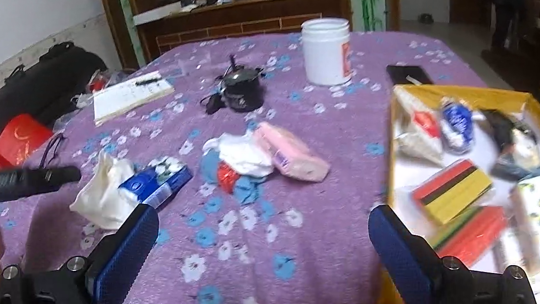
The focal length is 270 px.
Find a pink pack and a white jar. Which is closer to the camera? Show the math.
Pink pack: pixel (294, 158), depth: about 24.2 cm
White jar: pixel (325, 50), depth: about 42.7 cm
Compare the depths: 24.2 < 42.7
Closer: pink pack
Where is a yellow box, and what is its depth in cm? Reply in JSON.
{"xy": [474, 91], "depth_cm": 28.7}
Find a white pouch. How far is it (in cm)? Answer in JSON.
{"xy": [107, 192], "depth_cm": 25.6}
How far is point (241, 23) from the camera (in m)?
1.308
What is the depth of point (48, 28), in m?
1.222
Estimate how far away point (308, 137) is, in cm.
34.0
